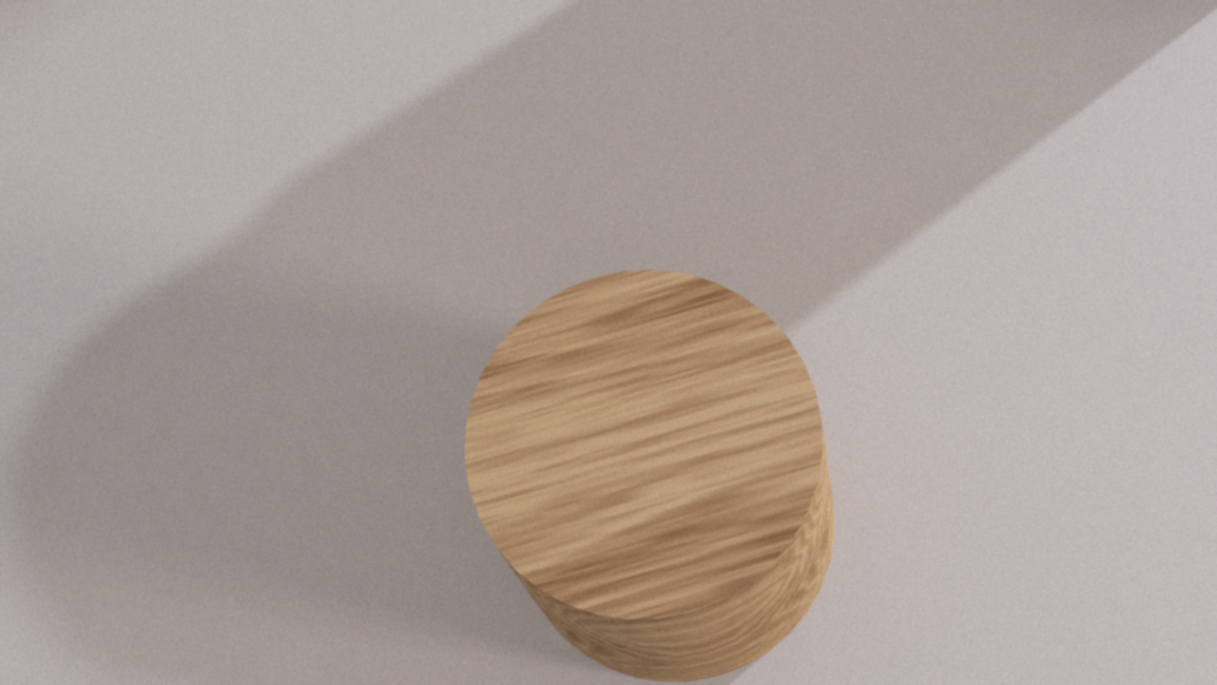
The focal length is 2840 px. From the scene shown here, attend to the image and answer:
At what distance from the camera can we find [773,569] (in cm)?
39.6

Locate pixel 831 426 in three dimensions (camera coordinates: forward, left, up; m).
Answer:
(0.453, -0.036, -0.013)

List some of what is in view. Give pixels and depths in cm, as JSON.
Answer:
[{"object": "cylinder", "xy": [655, 473], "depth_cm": 39.7}]

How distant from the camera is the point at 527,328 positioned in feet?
1.329

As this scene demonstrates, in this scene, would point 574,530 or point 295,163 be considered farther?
point 295,163

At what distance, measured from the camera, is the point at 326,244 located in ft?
1.545

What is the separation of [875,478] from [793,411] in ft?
0.184

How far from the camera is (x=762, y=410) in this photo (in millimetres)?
398

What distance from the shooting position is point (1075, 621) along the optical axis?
0.441 meters

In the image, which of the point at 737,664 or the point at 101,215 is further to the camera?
the point at 101,215

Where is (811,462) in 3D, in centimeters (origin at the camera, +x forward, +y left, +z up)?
(39.5, -2.8, -1.7)

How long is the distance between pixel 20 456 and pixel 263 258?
0.051m

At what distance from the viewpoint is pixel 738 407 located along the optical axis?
0.399 m

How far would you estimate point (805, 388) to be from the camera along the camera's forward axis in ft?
1.307

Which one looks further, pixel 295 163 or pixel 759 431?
pixel 295 163

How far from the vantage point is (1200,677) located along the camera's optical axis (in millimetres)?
436

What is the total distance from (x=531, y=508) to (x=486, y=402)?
0.055 ft

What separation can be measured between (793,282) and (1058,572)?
0.208 feet
